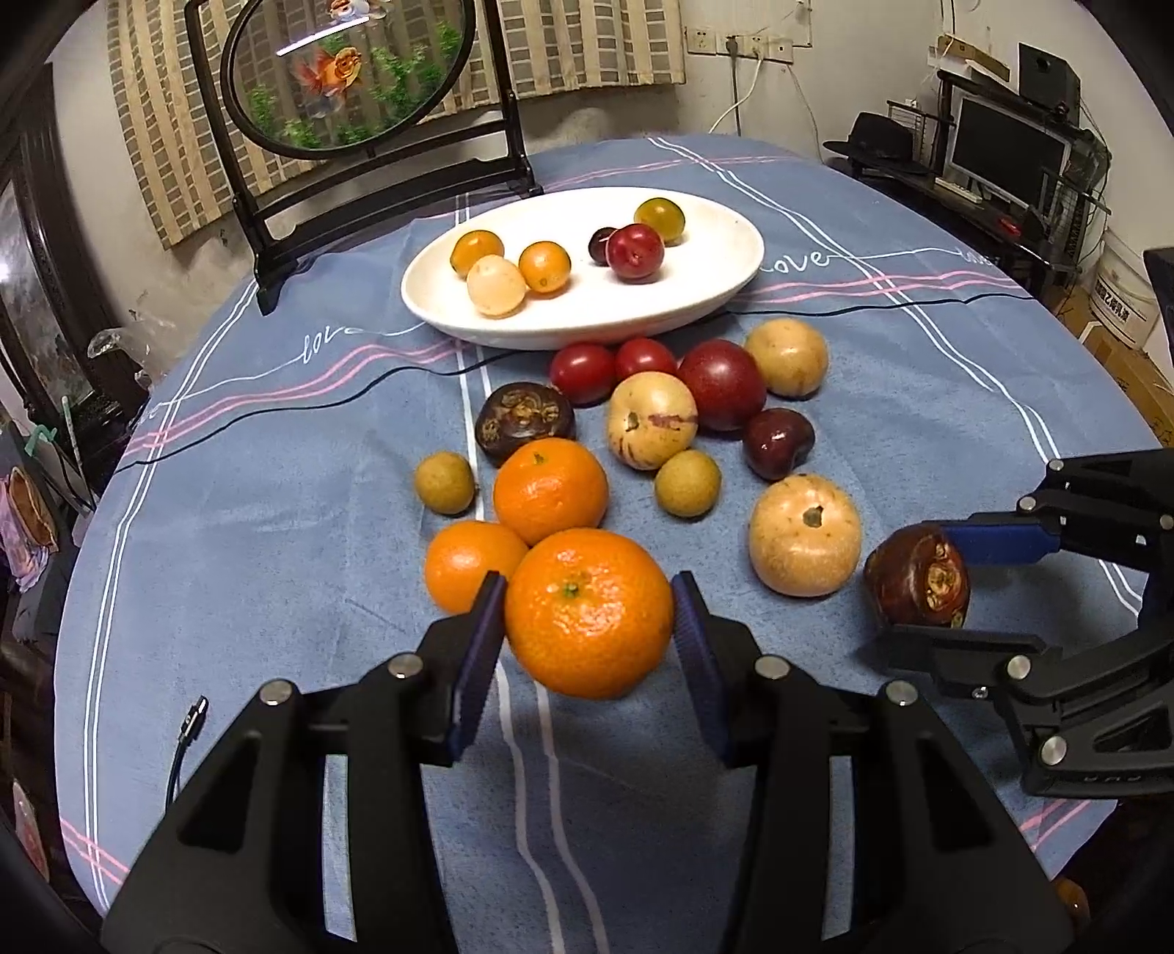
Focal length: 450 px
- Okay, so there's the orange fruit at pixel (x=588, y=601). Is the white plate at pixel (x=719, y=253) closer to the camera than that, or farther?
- farther
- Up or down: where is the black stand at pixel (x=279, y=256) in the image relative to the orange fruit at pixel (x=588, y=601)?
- up
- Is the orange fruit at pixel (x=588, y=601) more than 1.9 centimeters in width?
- yes
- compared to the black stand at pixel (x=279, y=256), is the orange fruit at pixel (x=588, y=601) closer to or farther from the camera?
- closer
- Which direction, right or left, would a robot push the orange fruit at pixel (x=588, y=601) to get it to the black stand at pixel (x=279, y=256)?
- left
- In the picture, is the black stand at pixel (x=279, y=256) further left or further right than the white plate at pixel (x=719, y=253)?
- left
